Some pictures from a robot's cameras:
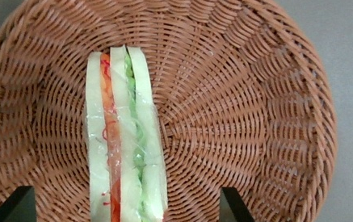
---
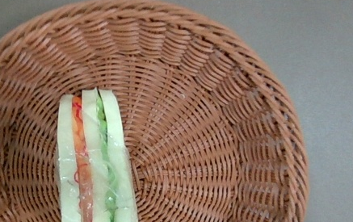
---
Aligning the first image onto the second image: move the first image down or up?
down
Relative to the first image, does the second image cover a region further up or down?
up
